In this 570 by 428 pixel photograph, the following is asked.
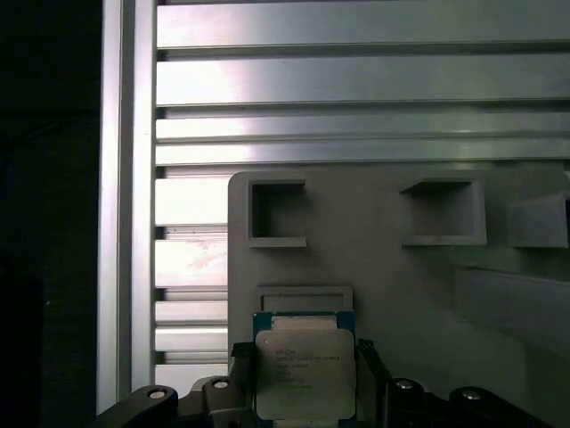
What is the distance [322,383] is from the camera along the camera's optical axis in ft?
0.492

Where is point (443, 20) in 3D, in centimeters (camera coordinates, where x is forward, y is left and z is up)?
(23.7, -10.8, 13.4)

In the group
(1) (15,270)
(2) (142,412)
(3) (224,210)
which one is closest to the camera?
(2) (142,412)

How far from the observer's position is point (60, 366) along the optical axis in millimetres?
1042

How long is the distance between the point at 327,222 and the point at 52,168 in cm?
114.7

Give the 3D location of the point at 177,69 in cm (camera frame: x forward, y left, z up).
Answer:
(23.7, 7.1, 10.0)

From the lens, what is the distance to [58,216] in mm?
1077

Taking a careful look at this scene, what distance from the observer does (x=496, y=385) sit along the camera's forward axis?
215mm

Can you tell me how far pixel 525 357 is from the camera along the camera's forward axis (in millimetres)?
216

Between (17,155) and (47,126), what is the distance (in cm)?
13.6

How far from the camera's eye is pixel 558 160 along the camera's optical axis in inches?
9.10

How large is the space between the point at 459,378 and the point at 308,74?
0.216 metres

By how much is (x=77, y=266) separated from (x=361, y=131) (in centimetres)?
109.4

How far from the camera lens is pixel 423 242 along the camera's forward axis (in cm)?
18.6

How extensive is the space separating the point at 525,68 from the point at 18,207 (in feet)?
4.252

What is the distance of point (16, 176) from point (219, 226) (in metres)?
1.167

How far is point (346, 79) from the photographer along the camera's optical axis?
0.771ft

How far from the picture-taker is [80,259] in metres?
1.069

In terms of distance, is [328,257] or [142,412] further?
[328,257]

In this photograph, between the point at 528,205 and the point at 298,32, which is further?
the point at 298,32

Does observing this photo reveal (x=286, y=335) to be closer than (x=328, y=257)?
Yes

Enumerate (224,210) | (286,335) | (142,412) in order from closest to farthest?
(142,412) → (286,335) → (224,210)

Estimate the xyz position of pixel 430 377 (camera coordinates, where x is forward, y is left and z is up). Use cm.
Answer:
(21.6, -9.1, -9.9)
